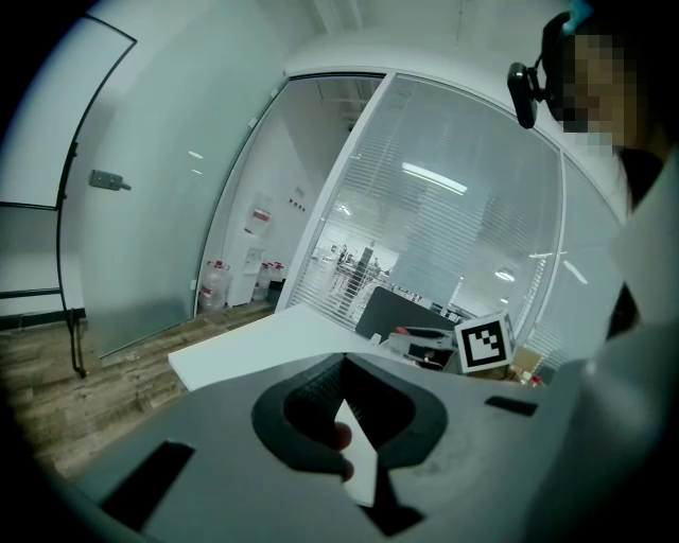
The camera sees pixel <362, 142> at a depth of 72.0cm.
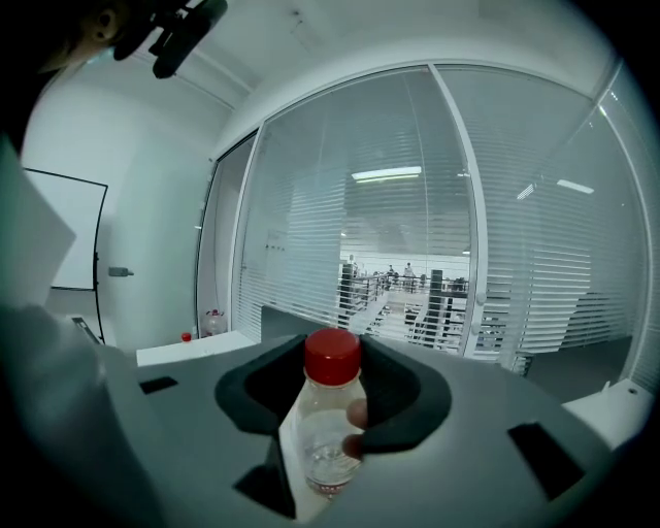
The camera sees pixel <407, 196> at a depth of 51.0cm.
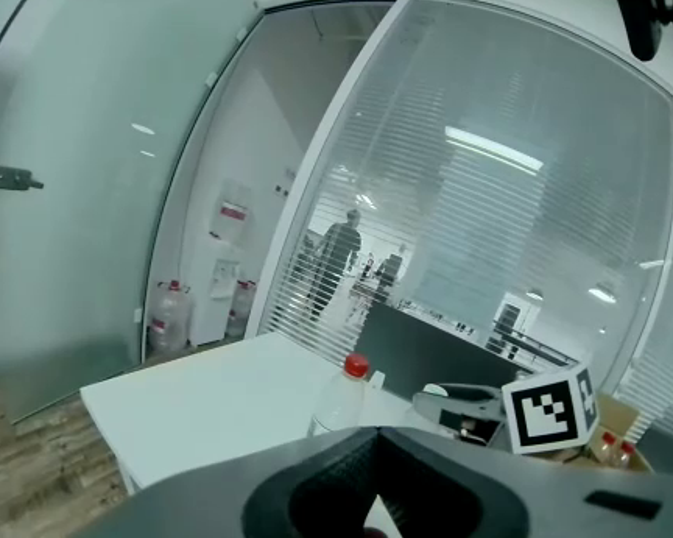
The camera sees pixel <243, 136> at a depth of 182.4cm.
